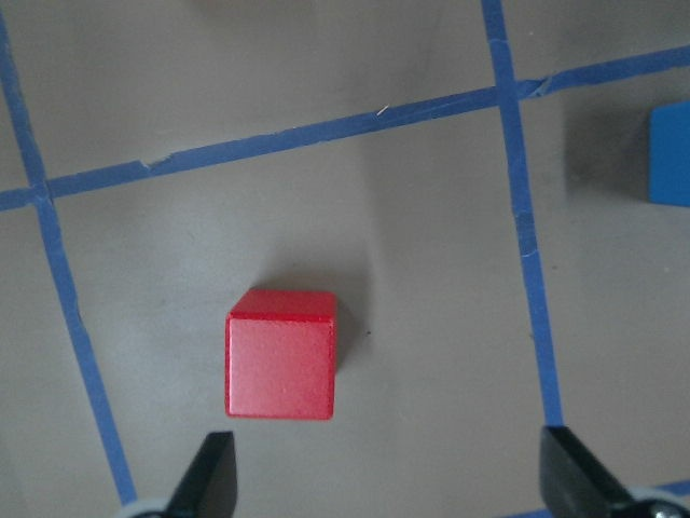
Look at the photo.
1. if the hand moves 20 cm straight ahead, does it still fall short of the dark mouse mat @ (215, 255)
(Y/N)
Not visible
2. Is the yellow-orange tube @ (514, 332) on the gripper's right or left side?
Yellow-orange tube not visible
